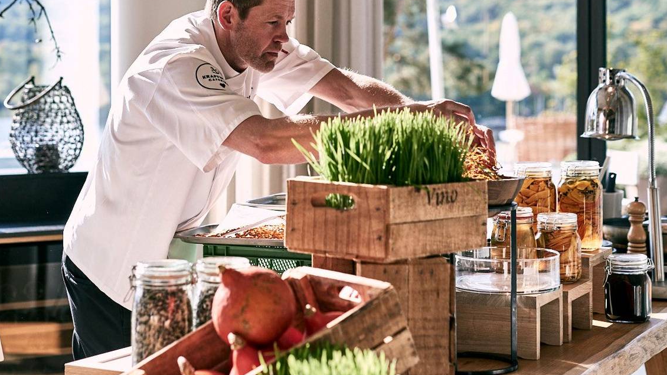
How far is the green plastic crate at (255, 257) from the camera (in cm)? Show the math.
Edge pixels: (202, 248), (311, 264)
True size: about 19.2 cm
Apparent size = sqrt((311 - 202)^2 + (264 - 248)^2) = 110 px
Focal length: about 1150 px
Distance from the camera = focal length * true size / apparent size = 1150 * 19.2 / 110 = 200.7 cm
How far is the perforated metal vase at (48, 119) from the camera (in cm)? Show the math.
Edge pixels: (34, 77), (34, 173)
True size: about 34.1 cm
Apparent size = 173 - 77 = 96 px
Distance from the camera = focal length * true size / apparent size = 1150 * 34.1 / 96 = 408.5 cm
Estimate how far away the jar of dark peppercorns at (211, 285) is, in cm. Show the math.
Edge pixels: (247, 258), (194, 328)
True size: about 11.5 cm
Apparent size = sqrt((247 - 194)^2 + (328 - 258)^2) = 88 px
Distance from the camera = focal length * true size / apparent size = 1150 * 11.5 / 88 = 150.3 cm
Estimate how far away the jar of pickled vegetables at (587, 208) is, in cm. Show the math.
Edge pixels: (582, 160), (584, 251)
True size: about 18.1 cm
Apparent size = sqrt((584 - 582)^2 + (251 - 160)^2) = 91 px
Distance from the camera = focal length * true size / apparent size = 1150 * 18.1 / 91 = 228.7 cm
